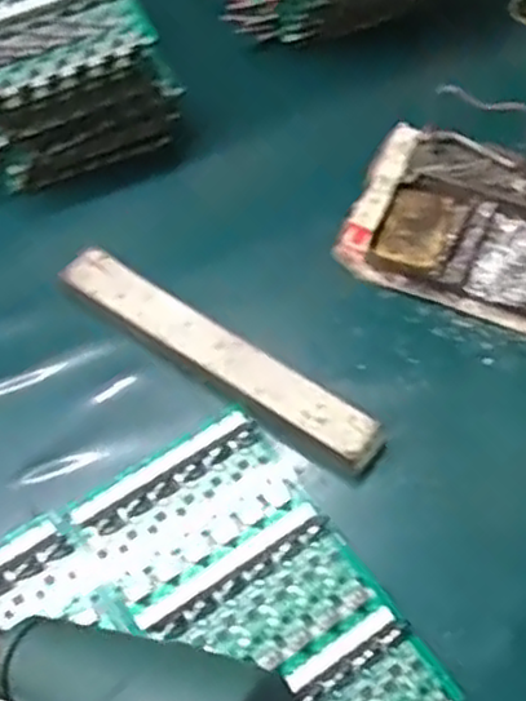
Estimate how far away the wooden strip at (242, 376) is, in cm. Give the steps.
Edges: (67, 264), (377, 458)
Real span ≈ 19.6 cm
Span in the image = √((377 - 67)² + (458 - 264)²) = 366 px
Focal length ≈ 890 px
Distance from the camera = focal length · real span / span in the image = 890 · 19.6 / 366 = 47.7 cm
